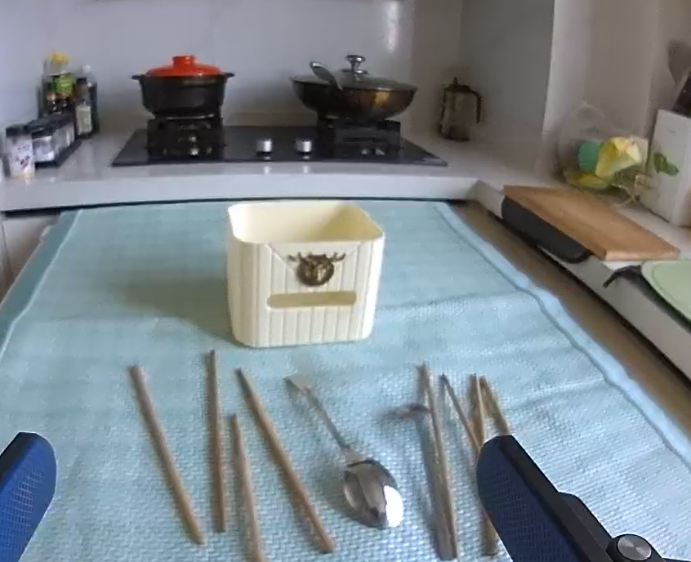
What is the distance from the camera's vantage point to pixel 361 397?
481 millimetres

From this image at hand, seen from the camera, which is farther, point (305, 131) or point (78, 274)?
point (305, 131)

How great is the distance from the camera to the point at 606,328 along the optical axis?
657mm

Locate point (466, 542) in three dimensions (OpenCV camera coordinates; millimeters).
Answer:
(99, 196, 341)

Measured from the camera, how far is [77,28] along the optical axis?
1.163 metres

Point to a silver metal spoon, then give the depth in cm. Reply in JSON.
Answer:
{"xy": [370, 494], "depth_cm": 36.1}

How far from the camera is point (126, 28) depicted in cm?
121.0

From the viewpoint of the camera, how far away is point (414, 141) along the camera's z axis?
1370mm

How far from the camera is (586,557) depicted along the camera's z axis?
69 mm

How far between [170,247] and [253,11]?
90.7 cm

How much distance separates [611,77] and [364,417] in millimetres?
1114

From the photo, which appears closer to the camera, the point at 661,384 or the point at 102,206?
the point at 661,384

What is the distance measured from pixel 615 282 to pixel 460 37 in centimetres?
111.4

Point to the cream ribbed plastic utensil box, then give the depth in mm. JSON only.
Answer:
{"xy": [309, 278], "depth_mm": 516}

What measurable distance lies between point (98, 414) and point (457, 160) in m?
1.033

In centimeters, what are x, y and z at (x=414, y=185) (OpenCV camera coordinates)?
(14.6, -19.6, 103.1)

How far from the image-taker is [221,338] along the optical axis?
0.551 metres

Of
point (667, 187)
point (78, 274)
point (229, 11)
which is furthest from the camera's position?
point (229, 11)

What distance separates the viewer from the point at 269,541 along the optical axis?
1.072 ft
